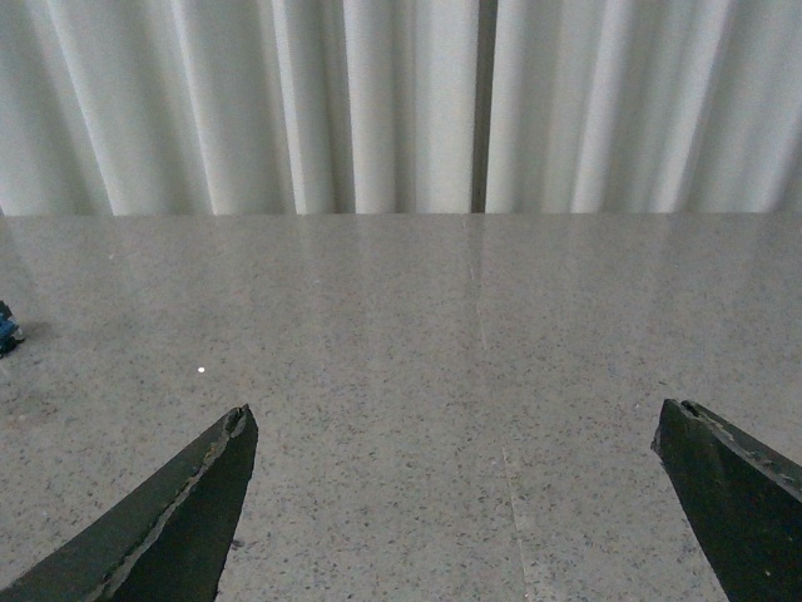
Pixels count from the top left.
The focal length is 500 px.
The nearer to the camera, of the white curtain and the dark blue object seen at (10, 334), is the dark blue object.
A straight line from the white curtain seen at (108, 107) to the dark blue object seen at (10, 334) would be 14in long.
